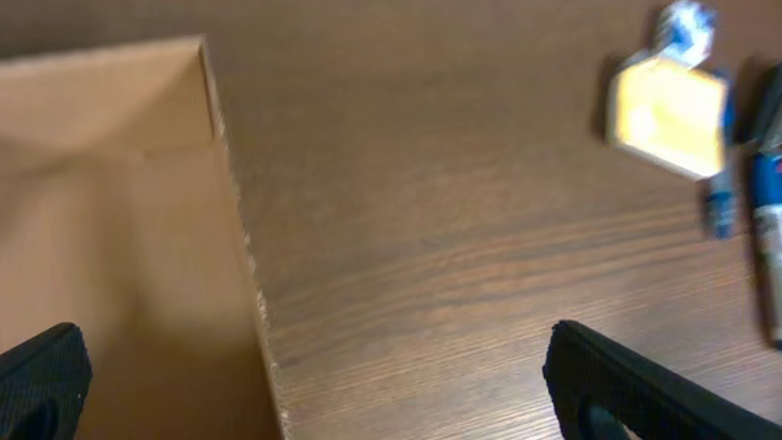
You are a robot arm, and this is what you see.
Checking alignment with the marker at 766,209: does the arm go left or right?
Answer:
Right
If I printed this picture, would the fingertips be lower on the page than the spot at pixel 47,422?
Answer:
No
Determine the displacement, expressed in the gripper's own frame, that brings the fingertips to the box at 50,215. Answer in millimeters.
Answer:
Left: 153 mm, down: 62 mm and forward: 156 mm
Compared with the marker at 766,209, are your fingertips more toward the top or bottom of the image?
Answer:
Bottom
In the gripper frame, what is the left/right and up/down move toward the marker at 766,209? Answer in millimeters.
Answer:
Right: 318 mm and down: 95 mm
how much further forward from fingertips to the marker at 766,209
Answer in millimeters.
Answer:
221 mm
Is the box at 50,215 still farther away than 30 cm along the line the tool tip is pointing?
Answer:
No
